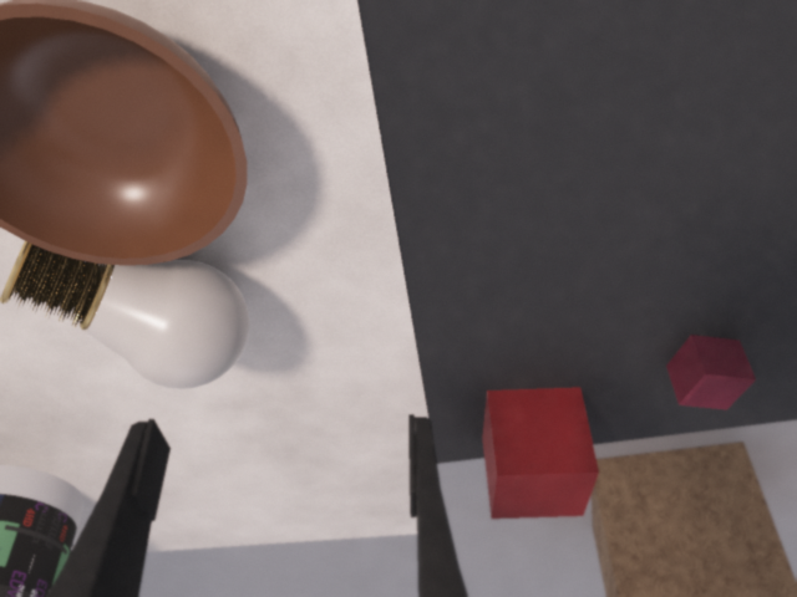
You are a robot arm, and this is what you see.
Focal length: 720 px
- sideways move to the bulb near (142, 311): Left by 2.3 inches
- point (702, 154) along-axis distance ahead of gripper: 4.3 inches
- claw tip to the bowl near (111, 137) distance: 4.7 inches
- sideways offset of the cube near (538, 453) from fingertips: Right by 3.1 inches
- fingertip-to-cube near (710, 372) lateral offset: Right by 5.6 inches
